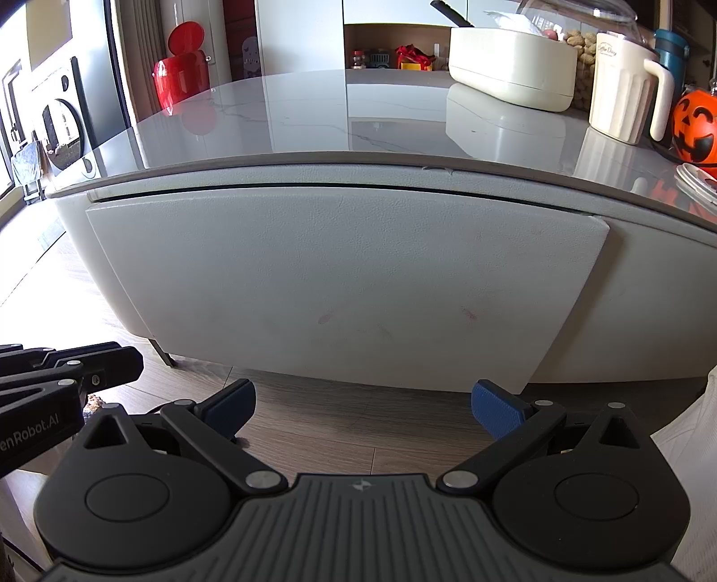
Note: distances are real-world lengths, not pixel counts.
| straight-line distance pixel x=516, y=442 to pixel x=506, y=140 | 254 millimeters |
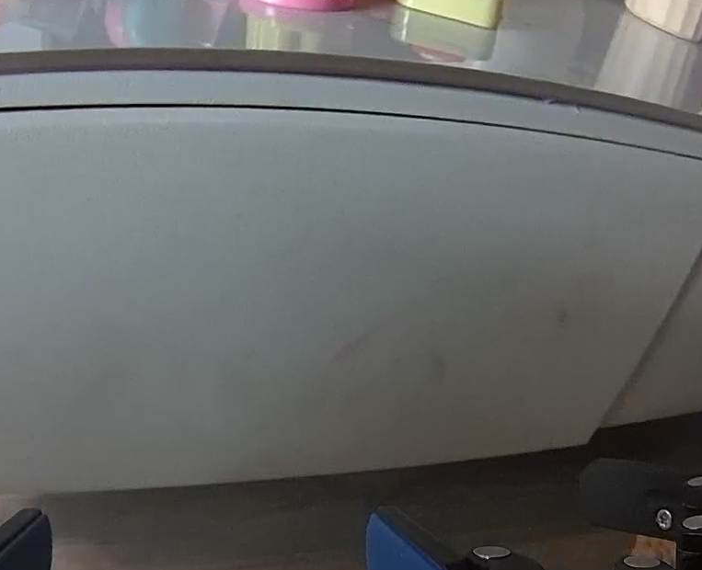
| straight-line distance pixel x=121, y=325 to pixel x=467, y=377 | 193 millimeters |
